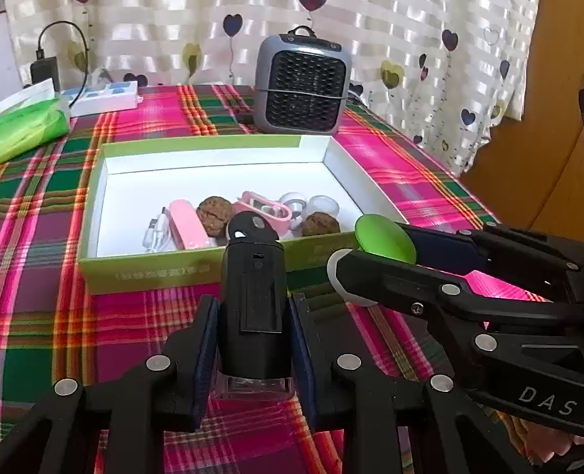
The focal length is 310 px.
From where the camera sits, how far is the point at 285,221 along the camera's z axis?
237mm

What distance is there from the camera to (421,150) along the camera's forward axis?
472mm

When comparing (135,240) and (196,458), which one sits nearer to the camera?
(196,458)

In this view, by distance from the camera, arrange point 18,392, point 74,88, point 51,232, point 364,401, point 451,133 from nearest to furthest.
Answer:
point 364,401
point 18,392
point 51,232
point 74,88
point 451,133

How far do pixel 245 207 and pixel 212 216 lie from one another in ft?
0.11

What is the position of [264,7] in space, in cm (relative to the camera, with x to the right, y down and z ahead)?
(-3.6, -41.8, 45.0)

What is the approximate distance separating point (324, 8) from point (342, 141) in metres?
0.33

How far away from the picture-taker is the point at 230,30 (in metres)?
0.45

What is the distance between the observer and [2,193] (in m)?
0.20

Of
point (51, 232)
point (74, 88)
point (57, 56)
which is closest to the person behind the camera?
point (51, 232)

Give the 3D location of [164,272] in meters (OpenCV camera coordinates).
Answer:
(-0.076, 0.022, 0.174)

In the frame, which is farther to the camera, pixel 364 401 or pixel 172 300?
pixel 172 300

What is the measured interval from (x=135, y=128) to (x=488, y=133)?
3.219 feet

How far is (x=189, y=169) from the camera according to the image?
0.29m

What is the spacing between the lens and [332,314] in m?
0.20

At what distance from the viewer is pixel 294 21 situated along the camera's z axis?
0.51m

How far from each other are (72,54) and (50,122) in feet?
0.70

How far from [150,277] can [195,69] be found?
18.50 inches

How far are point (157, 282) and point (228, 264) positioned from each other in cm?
8.4

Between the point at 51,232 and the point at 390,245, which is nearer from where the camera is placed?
the point at 390,245

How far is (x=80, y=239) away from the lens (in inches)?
6.09

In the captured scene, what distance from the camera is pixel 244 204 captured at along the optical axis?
0.24 m

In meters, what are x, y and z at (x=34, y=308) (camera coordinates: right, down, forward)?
(-0.166, 0.050, 0.146)
